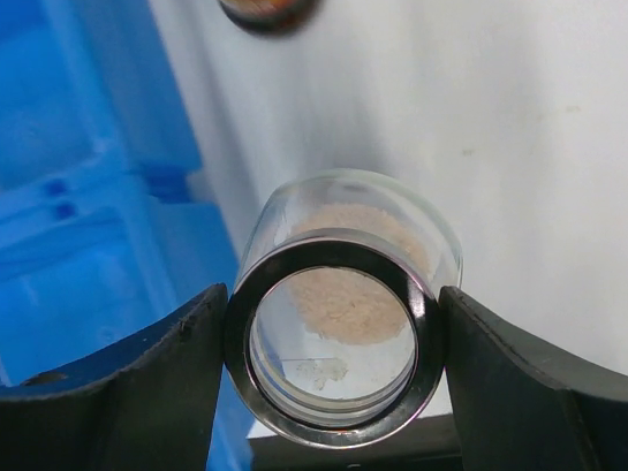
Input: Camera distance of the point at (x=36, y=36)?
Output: That's 0.313 metres.
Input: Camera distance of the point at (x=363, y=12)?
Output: That's 0.271 metres.
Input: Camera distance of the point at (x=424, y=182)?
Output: That's 0.274 metres.
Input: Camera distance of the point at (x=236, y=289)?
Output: That's 0.137 metres.
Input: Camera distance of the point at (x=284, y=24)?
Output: That's 0.264 metres.
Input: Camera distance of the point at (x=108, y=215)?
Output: That's 0.206 metres.
